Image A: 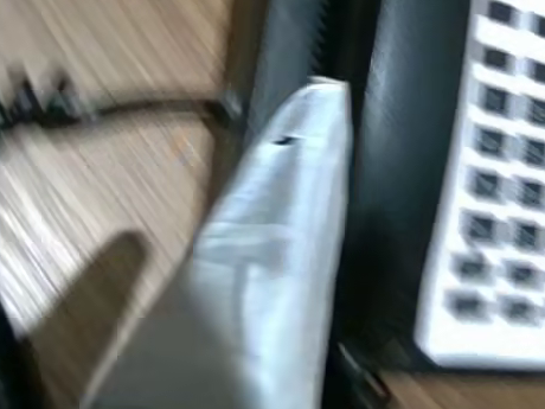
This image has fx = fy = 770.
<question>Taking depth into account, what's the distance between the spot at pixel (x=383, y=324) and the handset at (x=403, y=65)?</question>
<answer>About 7.4 centimeters</answer>
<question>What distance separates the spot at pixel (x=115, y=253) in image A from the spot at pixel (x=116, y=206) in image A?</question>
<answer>About 1.5 centimeters</answer>
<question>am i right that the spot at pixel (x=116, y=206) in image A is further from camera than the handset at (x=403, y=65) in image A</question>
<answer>Yep</answer>
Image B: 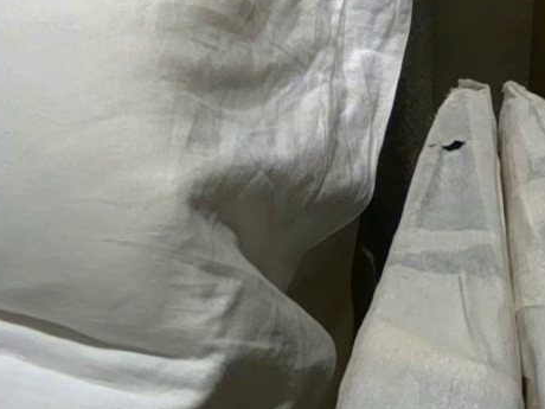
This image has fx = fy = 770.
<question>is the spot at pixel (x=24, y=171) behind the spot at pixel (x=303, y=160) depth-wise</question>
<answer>Nope</answer>
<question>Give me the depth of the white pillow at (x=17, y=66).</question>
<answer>About 29.8 centimeters</answer>
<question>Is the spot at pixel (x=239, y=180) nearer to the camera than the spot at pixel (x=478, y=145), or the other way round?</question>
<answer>The spot at pixel (x=478, y=145)</answer>
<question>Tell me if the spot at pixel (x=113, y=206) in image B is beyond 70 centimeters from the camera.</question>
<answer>Nope</answer>
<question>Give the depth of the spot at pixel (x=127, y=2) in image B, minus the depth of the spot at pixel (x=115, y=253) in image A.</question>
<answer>5.4 centimeters</answer>
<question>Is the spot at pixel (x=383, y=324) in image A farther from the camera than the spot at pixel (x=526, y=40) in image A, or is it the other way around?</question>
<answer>The spot at pixel (x=526, y=40) in image A</answer>
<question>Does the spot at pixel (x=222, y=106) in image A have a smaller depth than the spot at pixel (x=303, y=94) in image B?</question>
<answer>Yep</answer>
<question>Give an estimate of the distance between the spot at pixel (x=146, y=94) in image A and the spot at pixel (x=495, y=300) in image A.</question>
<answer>About 14.0 centimeters</answer>
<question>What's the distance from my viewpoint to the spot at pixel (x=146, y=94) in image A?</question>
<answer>About 27.2 centimeters</answer>
